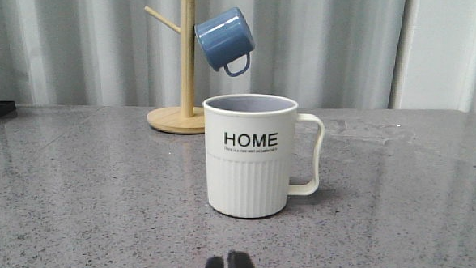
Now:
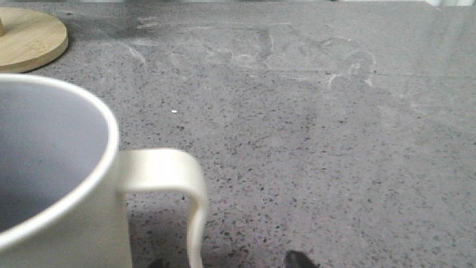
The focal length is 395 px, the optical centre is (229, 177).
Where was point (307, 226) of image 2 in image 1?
[367, 185]
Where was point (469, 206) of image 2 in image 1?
[462, 185]
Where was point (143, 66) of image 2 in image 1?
hidden
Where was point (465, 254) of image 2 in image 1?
[454, 198]
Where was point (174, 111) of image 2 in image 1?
hidden
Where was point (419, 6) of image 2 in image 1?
[453, 111]
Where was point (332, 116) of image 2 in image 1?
[384, 153]
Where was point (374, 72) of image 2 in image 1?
[413, 138]
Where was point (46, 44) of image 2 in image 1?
hidden
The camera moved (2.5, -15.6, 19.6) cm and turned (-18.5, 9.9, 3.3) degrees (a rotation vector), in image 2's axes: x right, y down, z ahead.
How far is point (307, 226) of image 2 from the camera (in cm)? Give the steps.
Match in image 1: (367, 185)
Lens distortion: small
Without the rotation = (367, 185) rotated by (18.5, -9.9, -3.3) degrees = (295, 50)
Shift in y = 50 - 226 = -176 px
Pixels from centre = 50 - 177 = -127 px
Depth = (focal length * move down - pixels from centre * move ahead) / shift = (395 * (-15.6) - (-127) * 19.6) / (-176) = (-6162 - (-2489.2)) / (-176) = -3672.8 / (-176) = 20.9 cm
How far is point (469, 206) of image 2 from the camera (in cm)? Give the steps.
Match in image 1: (462, 185)
Lens distortion: small
Without the rotation = (462, 185) rotated by (18.5, -9.9, -3.3) degrees = (383, 47)
Shift in y = 47 - 206 = -159 px
Pixels from centre = 47 - 177 = -130 px
Depth = (focal length * move down - pixels from centre * move ahead) / shift = (395 * (-15.6) - (-130) * 19.6) / (-159) = (-6162 - (-2548)) / (-159) = -3614 / (-159) = 22.7 cm
